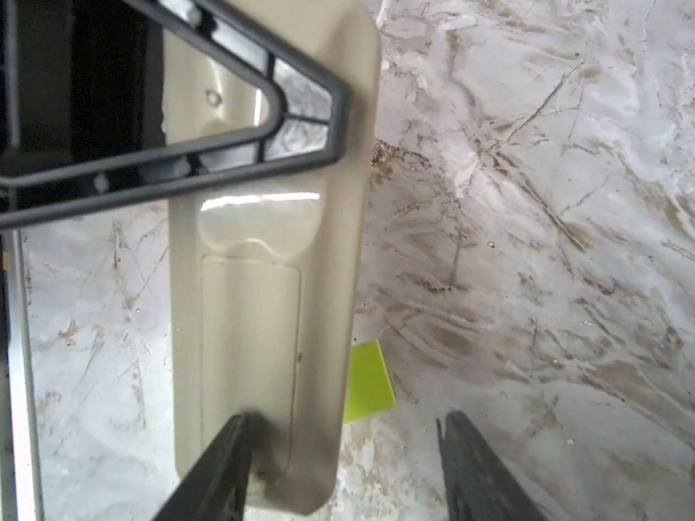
If the photo is cropped starting at the upper edge, would the remote control at (x=263, y=295) be removed before the green cube at (x=368, y=380)? yes
Would a camera move just long enough to touch the remote control at (x=263, y=295) be too short to touch the green cube at (x=368, y=380)? yes
Would the remote control at (x=263, y=295) need a longer hook than the green cube at (x=368, y=380) to pull it in to the camera? no
If I want to set a napkin beside the green cube at (x=368, y=380) on the side away from the remote control at (x=263, y=295), which side of the green cube at (x=368, y=380) is that in the image, right or left? right
To line the remote control at (x=263, y=295) up horizontally with the green cube at (x=368, y=380) in the image, which way should it slide, right or left? right
